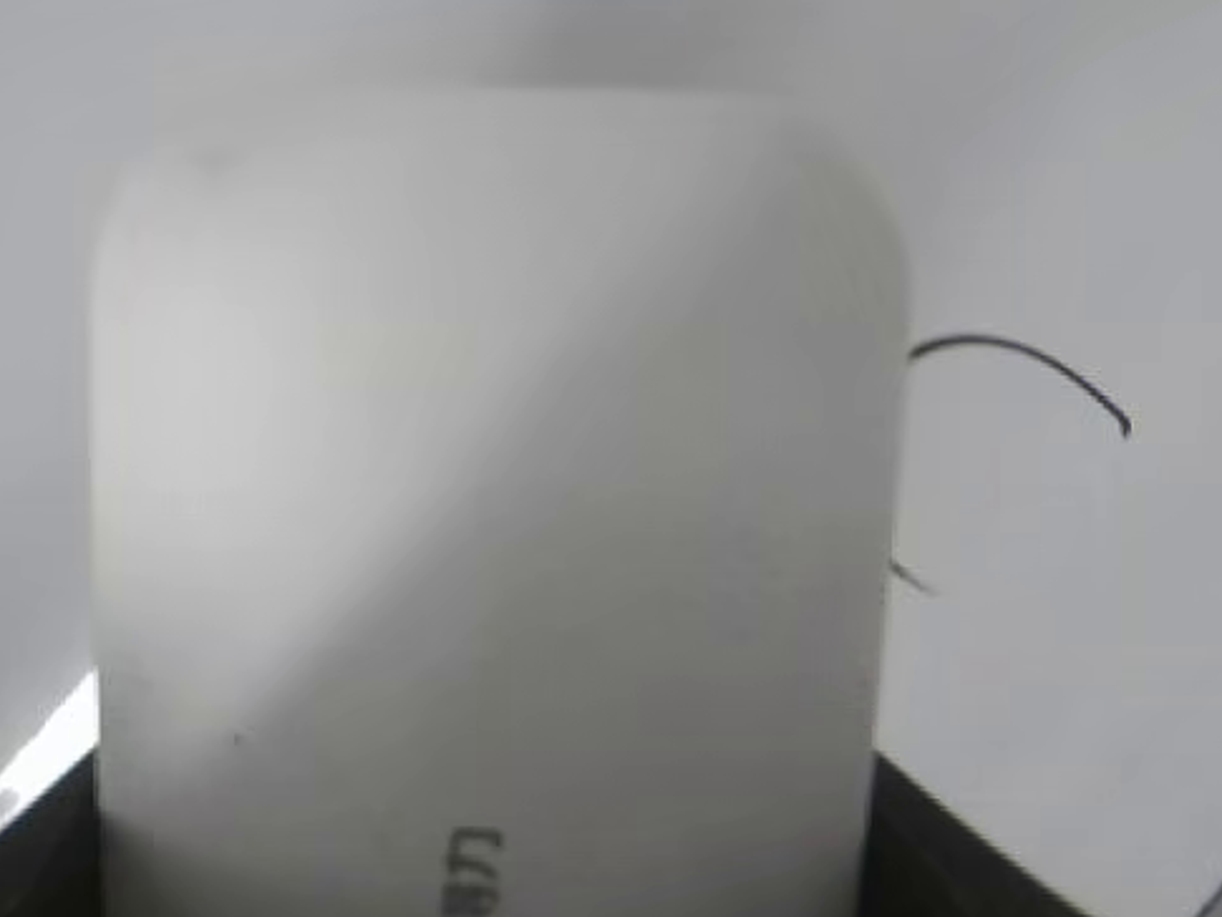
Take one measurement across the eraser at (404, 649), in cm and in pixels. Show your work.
Real size ≈ 5.9 cm
Edges: (97, 649), (880, 649)
Apparent size = 880 - 97 = 783 px
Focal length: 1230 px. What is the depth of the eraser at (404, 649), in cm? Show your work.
Distance = focal length * real size / apparent size = 1230 * 5.9 / 783 = 9.3 cm
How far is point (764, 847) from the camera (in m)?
0.10
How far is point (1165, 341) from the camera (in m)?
0.33
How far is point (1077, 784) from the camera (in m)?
0.34
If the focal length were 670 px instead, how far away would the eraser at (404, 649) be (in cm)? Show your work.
Distance = focal length * real size / apparent size = 670 * 5.9 / 783 = 5.0 cm
